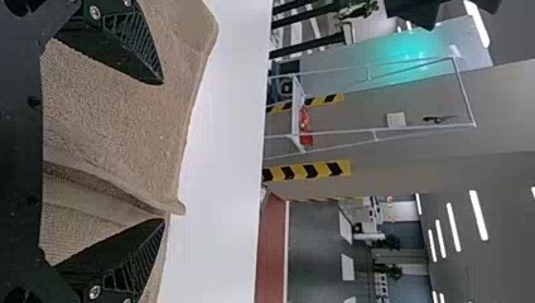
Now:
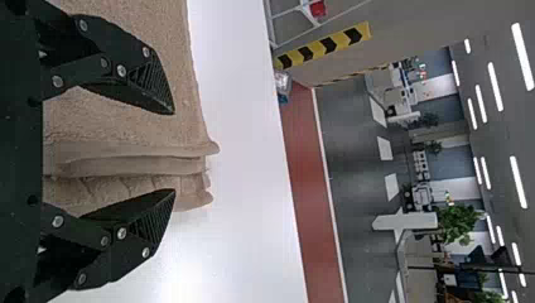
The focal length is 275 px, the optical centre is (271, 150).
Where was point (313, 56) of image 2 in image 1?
[294, 177]
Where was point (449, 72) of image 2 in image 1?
[413, 200]
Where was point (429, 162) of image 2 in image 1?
[389, 286]
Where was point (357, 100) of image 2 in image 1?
[327, 213]
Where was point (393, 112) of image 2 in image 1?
[359, 230]
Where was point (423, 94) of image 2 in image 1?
[388, 215]
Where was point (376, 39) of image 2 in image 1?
[355, 177]
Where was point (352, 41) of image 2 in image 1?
[333, 173]
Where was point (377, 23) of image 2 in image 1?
[358, 164]
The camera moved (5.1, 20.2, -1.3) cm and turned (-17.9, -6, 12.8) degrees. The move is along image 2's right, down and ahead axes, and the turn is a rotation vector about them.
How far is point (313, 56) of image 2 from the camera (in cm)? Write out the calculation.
In image 1: (294, 177)
Lens distortion: small
Without the rotation = (294, 177) rotated by (17.9, 6, -12.8) degrees = (320, 81)
Parallax in y = 81 - 56 = 25 px
Pixels from centre = 81 - 150 = -69 px
Depth = (focal length × move down - pixels from centre × move ahead) / parallax = (275 × 20.2 - (-69) × (-1.3)) / 25 = (5555 - 89.7) / 25 = 5465.3 / 25 = 218.6 cm
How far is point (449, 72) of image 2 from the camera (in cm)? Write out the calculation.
In image 1: (413, 200)
Lens distortion: small
Without the rotation = (413, 200) rotated by (17.9, 6, -12.8) degrees = (452, 76)
Parallax in y = 76 - 72 = 4 px, too small to triangulate
Depth ≈ 1039.4 cm
